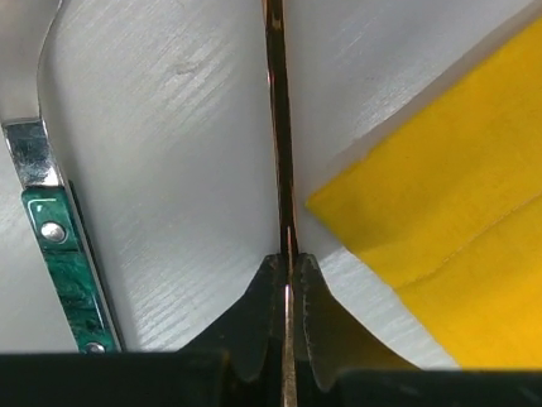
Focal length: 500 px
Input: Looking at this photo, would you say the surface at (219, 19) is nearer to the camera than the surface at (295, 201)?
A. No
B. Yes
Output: B
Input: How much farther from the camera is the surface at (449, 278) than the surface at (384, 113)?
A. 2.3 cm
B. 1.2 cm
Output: A
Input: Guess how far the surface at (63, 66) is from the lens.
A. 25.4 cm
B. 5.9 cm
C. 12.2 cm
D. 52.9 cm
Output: C
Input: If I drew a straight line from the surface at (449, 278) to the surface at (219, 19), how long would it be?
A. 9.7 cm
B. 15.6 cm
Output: A
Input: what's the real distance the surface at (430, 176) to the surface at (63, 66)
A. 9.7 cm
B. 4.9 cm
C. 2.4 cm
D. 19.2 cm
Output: A
